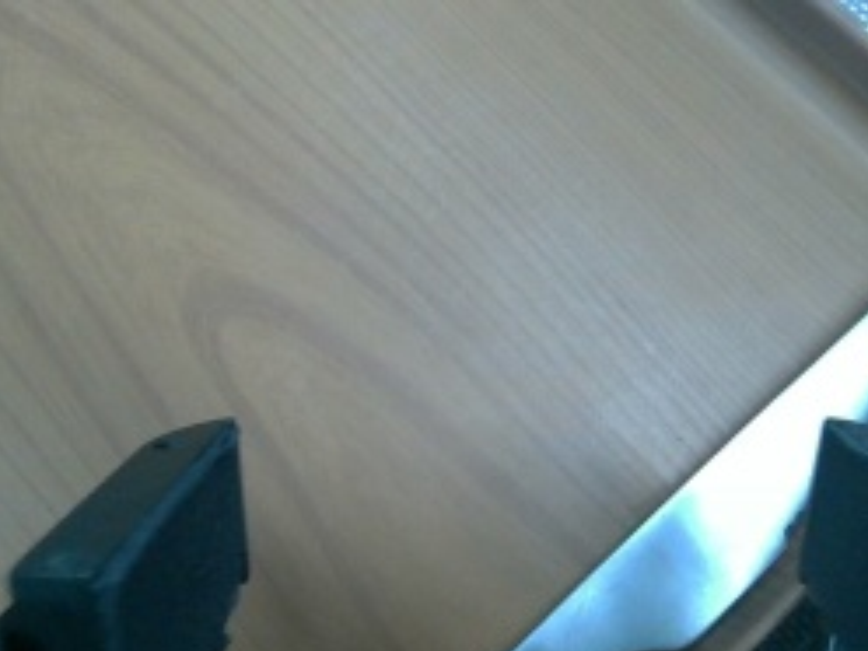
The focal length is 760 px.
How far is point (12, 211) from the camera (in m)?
0.16
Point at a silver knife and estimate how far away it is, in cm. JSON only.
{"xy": [649, 603], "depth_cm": 13.5}
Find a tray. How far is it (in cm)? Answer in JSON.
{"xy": [474, 236], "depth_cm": 15.0}
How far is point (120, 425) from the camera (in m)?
0.15
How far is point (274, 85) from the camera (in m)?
0.16
